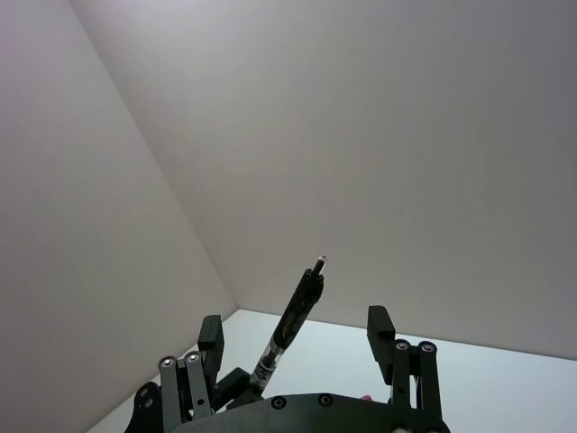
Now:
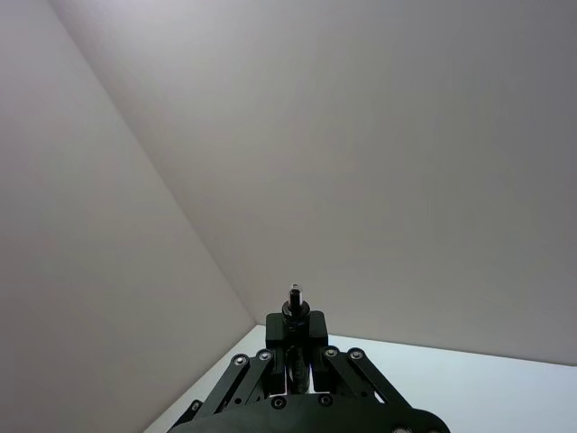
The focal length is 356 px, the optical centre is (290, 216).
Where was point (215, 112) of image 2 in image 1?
[210, 92]
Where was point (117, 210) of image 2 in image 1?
[104, 179]
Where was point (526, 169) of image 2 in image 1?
[483, 168]
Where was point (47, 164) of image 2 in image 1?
[37, 127]
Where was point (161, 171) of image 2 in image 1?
[149, 146]
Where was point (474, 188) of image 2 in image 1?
[439, 182]
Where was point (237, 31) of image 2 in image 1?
[239, 17]
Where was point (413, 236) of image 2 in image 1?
[383, 223]
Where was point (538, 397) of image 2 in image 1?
[477, 369]
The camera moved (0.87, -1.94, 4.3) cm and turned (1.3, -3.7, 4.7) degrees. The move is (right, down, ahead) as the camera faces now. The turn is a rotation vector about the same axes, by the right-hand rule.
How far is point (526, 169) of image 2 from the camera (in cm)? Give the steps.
Same point in image 1: (483, 168)
Lens distortion: small
Without the rotation = (483, 168) rotated by (-1.3, 3.7, -4.7) degrees = (509, 157)
Shift in x = 509 - 526 = -17 px
Pixels from centre = 509 - 290 = 219 px
Depth = (focal length × move right - pixels from centre × move ahead) / shift = (356 × 0.87 - 219 × 4.3) / (-17) = (309.72 - 941.7) / (-17) = -631.98 / (-17) = 37.2 cm
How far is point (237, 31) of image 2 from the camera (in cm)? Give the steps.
Same point in image 1: (239, 17)
Lens distortion: small
Without the rotation = (239, 17) rotated by (-1.3, 3.7, -4.7) degrees = (247, 33)
Shift in x = 247 - 237 = 10 px
Pixels from centre = 247 - 290 = -43 px
Depth = (focal length × move right - pixels from centre × move ahead) / shift = (356 × 0.87 - (-43) × 4.3) / 10 = (309.72 - (-184.9)) / 10 = 494.62 / 10 = 49.5 cm
